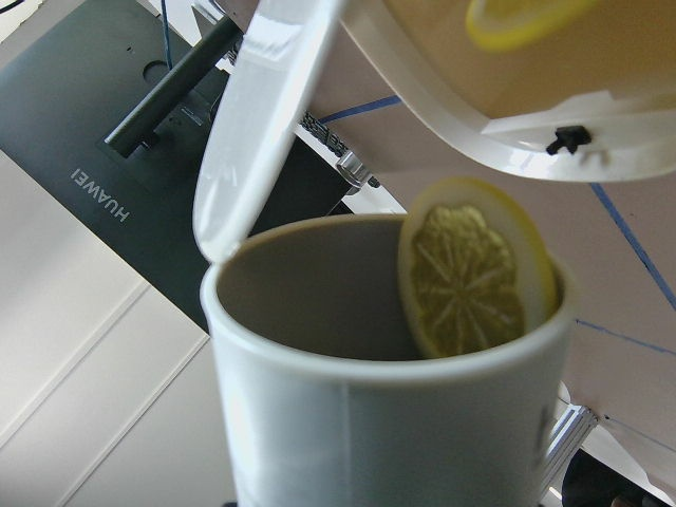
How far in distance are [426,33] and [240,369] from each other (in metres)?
0.165

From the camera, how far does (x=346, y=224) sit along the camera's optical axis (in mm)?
146

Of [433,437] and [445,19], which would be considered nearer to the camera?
[433,437]

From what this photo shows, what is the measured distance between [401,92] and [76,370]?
8.875ft

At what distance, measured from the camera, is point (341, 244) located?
0.482 feet

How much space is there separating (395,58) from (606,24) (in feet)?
0.294

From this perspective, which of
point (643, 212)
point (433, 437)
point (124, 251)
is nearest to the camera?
point (433, 437)

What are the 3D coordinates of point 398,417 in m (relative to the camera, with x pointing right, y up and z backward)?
(0.010, -0.029, -0.085)

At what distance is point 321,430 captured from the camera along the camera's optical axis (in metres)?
0.087

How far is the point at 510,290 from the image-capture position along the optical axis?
125mm

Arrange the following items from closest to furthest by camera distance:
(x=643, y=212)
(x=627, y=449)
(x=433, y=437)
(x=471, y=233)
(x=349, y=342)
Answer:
(x=433, y=437)
(x=471, y=233)
(x=349, y=342)
(x=643, y=212)
(x=627, y=449)

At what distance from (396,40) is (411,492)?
0.169 metres

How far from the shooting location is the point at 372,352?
0.159 m

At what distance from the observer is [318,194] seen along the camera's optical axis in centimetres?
77.2

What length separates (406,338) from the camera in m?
0.159

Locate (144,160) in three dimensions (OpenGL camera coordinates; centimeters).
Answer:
(-29.8, 14.0, -74.6)

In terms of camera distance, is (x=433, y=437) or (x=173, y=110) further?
(x=173, y=110)

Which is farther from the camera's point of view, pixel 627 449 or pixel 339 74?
pixel 627 449

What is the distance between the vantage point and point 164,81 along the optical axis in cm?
69.3

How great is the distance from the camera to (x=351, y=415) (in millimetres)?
85

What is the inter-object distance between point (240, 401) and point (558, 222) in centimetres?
46.4

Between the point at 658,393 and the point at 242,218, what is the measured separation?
739mm

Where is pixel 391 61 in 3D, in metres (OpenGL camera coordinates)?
(0.021, 0.078, -0.200)
